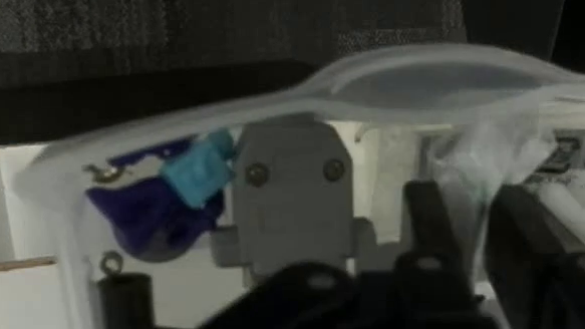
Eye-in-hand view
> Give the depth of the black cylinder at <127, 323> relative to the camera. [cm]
17.1 cm
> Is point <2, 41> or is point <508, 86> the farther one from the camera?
point <2, 41>
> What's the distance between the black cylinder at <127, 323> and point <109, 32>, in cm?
91.3 cm
